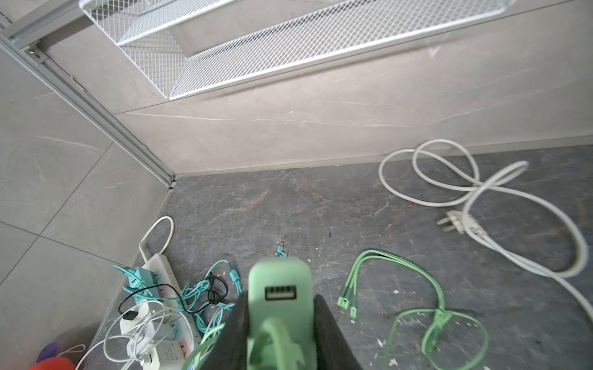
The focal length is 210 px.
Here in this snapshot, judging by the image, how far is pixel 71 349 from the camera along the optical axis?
463 mm

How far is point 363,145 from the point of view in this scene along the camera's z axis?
0.498m

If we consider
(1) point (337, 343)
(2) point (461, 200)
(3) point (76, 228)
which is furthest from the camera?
(3) point (76, 228)

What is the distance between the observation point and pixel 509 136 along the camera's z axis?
416mm

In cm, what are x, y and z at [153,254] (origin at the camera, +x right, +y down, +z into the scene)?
(-34.1, 17.2, 54.9)

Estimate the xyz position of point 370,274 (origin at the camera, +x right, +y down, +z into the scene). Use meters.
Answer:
(0.153, 0.148, 0.366)

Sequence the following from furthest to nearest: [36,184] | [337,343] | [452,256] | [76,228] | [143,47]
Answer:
[76,228] → [36,184] → [452,256] → [143,47] → [337,343]

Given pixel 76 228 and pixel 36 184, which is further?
pixel 76 228

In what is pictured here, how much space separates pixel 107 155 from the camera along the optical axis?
0.576 meters

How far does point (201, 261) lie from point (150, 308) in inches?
5.21

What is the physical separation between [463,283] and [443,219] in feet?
0.318

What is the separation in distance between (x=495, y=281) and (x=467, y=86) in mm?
300

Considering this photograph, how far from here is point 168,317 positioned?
392mm

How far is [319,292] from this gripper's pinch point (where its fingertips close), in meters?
0.319

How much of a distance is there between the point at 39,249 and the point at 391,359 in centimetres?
70.5

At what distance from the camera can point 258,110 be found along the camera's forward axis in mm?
473

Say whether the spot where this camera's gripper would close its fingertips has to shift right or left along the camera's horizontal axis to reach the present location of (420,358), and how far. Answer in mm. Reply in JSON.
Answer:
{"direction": "right", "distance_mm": 194}

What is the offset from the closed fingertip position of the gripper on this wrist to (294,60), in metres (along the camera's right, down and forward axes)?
(0.014, -0.195, 0.164)

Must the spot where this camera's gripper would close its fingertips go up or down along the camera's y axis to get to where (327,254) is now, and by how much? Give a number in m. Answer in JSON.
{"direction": "down", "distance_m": 0.078}

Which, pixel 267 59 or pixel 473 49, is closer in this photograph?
pixel 267 59

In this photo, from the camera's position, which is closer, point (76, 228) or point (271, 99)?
point (271, 99)

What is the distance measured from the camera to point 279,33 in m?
0.307

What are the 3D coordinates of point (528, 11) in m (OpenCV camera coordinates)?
(0.326, -0.217, 0.279)

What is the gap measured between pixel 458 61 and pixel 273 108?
1.091 feet

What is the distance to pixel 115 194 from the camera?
0.591m

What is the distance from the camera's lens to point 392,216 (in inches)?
16.04

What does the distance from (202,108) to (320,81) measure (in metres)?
0.281
